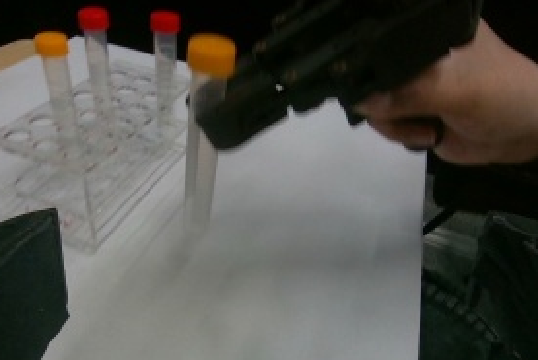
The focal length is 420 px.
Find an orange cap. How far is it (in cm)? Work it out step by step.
Location: (210, 49)
Endpoints: (189, 52), (234, 57)
Size in pixels = sqrt((234 - 189)**2 + (57 - 52)**2) = 45 px
Actual size ~ 2.0 cm
Depth = focal length * actual size / size in pixels = 420 * 2.0 / 45 = 18.7 cm
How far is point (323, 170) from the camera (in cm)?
40.6
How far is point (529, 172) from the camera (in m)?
0.261
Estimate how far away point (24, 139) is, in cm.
28.2
